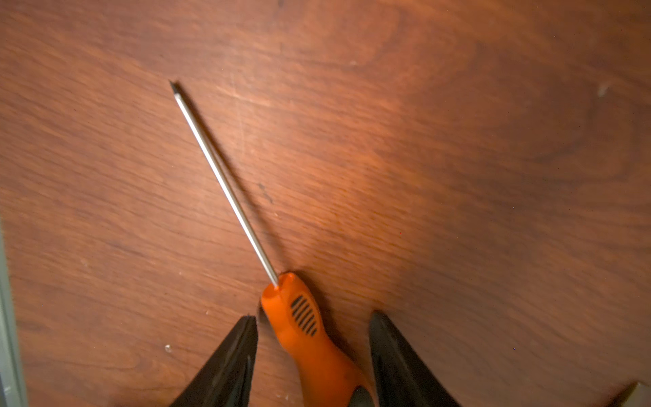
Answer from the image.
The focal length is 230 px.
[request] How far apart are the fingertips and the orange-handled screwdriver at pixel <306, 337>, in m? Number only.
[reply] 0.016
